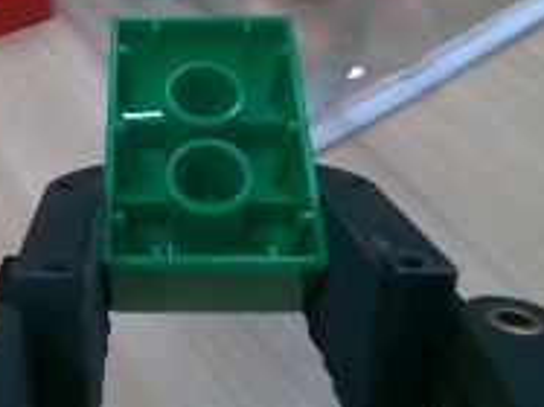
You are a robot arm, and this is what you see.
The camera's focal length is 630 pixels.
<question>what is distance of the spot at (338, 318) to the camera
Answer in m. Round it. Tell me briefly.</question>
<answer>0.09 metres, roughly.</answer>
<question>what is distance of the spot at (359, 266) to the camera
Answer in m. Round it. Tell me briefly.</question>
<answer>0.08 metres, roughly.</answer>
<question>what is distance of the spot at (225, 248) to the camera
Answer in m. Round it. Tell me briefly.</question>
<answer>0.09 metres, roughly.</answer>
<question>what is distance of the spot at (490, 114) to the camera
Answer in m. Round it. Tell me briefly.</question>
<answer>0.24 metres, roughly.</answer>
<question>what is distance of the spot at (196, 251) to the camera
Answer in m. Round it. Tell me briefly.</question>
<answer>0.09 metres, roughly.</answer>
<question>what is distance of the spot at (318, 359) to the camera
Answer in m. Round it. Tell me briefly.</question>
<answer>0.17 metres, roughly.</answer>
